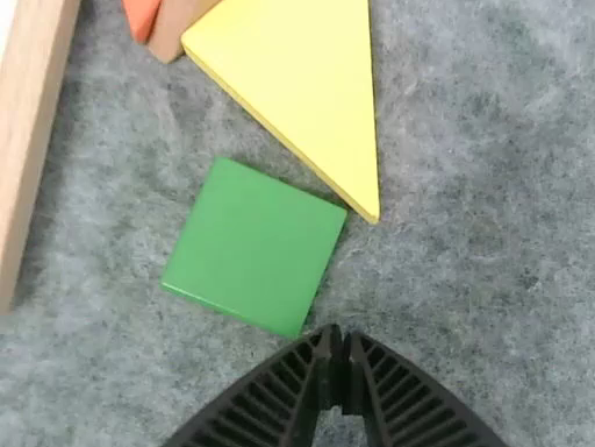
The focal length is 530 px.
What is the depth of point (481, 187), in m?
0.153
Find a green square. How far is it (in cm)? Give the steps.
Location: (253, 246)
Edge pixels: (187, 219), (321, 277)
Span in the image = √((321 - 187)² + (277 - 219)²) = 146 px
Actual span ≈ 3.4 cm
Depth = focal length × actual span / span in the image = 530 × 3.4 / 146 = 12.3 cm
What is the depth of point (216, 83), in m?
0.141
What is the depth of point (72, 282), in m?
0.128
